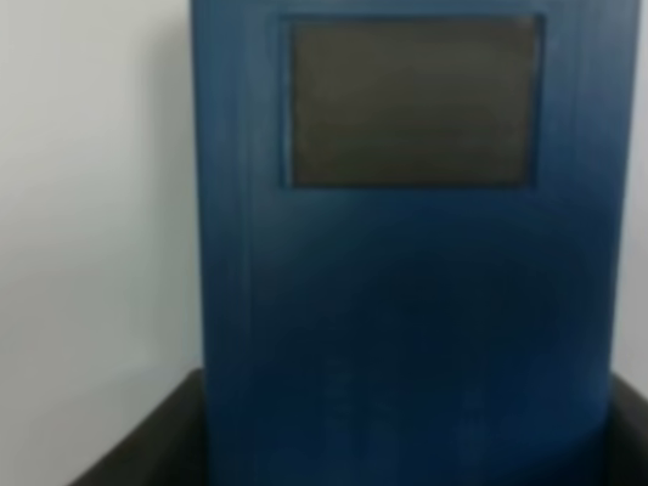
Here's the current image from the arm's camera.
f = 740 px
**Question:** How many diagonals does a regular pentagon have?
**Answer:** A regular pentagon has five diagonals.

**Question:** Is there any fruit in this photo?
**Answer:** No, there isn't

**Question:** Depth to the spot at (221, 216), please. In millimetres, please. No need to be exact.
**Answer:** Measured from the camera, the spot at (221, 216) is 92 millimetres away.

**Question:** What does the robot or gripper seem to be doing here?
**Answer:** Gripping or handling a blue object

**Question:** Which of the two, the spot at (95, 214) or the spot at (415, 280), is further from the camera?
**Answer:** Of the two, the spot at (95, 214) and the spot at (415, 280), the farther is the spot at (95, 214).

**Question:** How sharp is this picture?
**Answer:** It is quite blurry, with soft edges and little fine detail.

